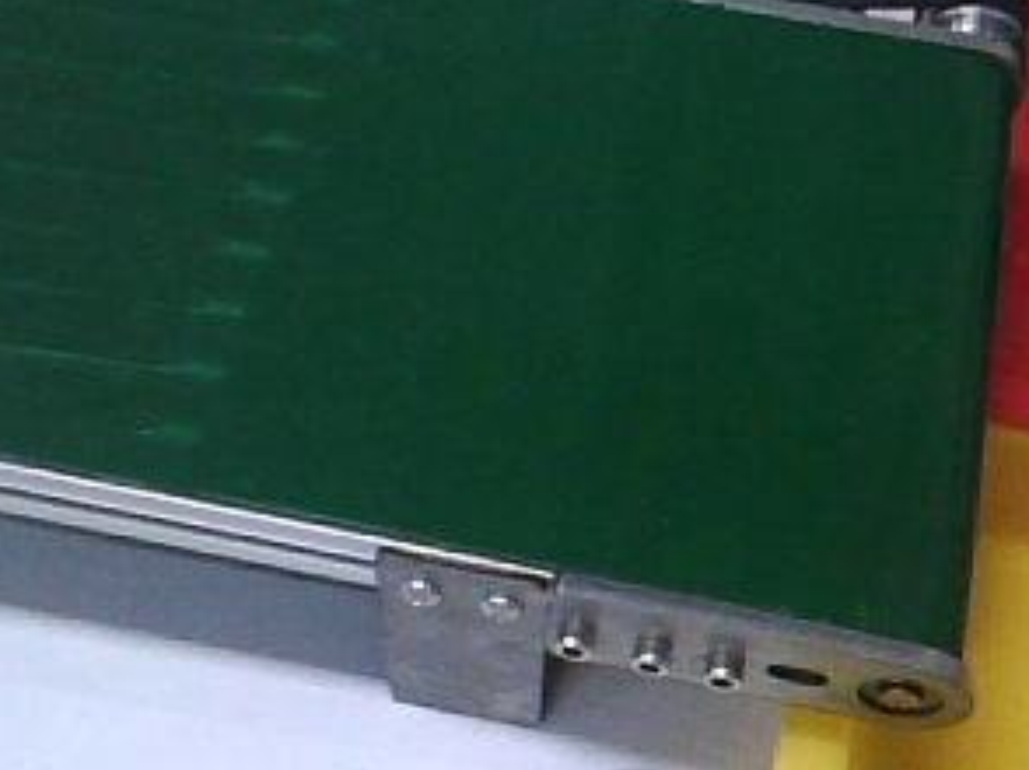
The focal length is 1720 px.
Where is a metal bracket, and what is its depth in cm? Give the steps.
Location: (463, 617)
Edge pixels: (381, 623), (544, 646)
Apparent size = sqrt((544 - 381)**2 + (646 - 623)**2) = 165 px
Real size ~ 3.4 cm
Distance from the camera = focal length * real size / apparent size = 1720 * 3.4 / 165 = 35.4 cm
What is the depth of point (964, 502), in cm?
33.2
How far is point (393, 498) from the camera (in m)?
0.326
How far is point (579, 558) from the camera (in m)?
0.321
